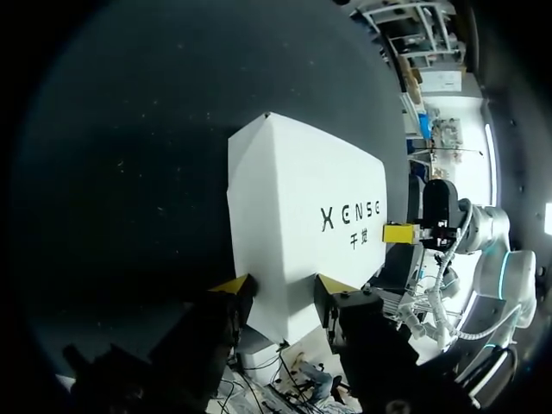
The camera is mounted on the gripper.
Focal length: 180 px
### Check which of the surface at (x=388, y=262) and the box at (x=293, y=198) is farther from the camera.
The surface at (x=388, y=262).

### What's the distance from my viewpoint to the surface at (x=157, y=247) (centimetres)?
Approximately 8.9 centimetres.

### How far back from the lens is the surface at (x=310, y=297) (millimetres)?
Approximately 110 millimetres.

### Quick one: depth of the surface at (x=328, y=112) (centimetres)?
Approximately 18.8 centimetres.

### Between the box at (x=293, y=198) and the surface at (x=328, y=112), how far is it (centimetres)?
Approximately 15.2 centimetres.

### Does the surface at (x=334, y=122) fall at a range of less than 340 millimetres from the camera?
Yes.

